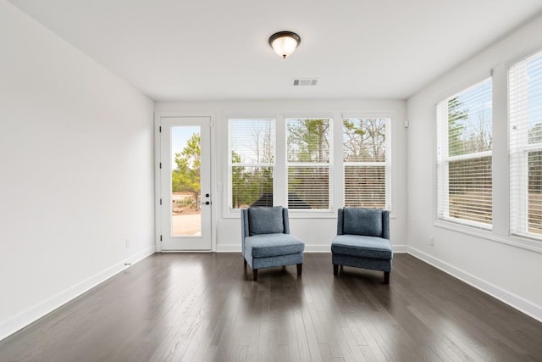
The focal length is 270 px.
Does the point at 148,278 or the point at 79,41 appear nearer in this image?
the point at 79,41

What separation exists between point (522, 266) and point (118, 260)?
457cm

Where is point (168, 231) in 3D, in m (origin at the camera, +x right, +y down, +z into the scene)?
(-1.77, 0.87, 4.67)

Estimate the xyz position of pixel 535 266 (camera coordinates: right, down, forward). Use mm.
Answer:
(2360, 763, 2396)

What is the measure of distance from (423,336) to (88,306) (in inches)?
118

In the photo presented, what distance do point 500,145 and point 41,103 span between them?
4492 millimetres

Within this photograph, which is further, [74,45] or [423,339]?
[74,45]

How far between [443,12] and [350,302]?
275 centimetres

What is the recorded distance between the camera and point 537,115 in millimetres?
2441

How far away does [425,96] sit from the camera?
13.4 ft

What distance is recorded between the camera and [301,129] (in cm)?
471

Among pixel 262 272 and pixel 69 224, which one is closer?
pixel 69 224

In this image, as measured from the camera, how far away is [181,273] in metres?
3.56

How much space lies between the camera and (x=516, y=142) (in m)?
2.63

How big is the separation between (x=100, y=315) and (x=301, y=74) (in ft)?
11.3

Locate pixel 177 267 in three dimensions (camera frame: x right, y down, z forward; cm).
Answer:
(-133, 123, 382)

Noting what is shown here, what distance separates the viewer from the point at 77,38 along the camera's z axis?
8.77 ft

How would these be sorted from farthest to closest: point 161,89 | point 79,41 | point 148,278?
point 161,89 → point 148,278 → point 79,41

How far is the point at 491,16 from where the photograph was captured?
2.34 m

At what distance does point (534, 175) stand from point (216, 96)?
4.07 metres

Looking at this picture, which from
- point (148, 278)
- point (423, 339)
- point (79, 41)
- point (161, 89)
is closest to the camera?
point (423, 339)

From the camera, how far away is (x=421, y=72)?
3525mm

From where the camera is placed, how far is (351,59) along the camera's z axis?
3.15 metres
